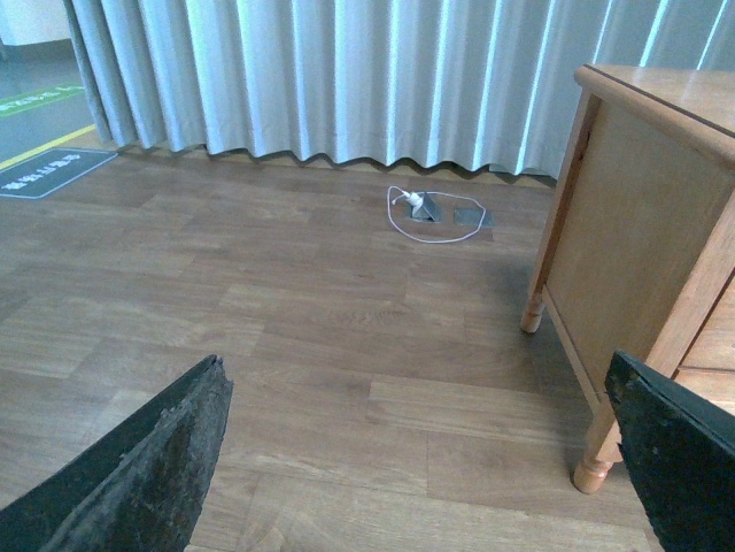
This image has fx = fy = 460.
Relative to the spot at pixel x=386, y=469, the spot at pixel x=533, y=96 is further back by eighty-six centimetres.
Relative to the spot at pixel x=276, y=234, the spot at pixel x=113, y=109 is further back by forty-one centimetres.
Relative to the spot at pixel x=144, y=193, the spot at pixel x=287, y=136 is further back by twenty-five centimetres.
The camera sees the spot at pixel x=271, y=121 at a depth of one hundred seventy-five centimetres.
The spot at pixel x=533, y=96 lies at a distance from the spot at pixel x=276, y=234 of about one hundred centimetres.
